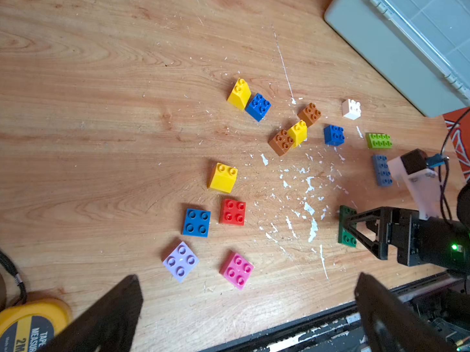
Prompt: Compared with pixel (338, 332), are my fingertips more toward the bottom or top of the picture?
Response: Top

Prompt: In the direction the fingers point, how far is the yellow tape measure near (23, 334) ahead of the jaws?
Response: Approx. 0.048 metres

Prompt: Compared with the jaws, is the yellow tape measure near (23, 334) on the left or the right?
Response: Left

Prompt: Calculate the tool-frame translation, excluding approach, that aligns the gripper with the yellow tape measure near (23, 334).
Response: 0.204 metres to the left, 0.133 metres down

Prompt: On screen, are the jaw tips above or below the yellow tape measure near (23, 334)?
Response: Above

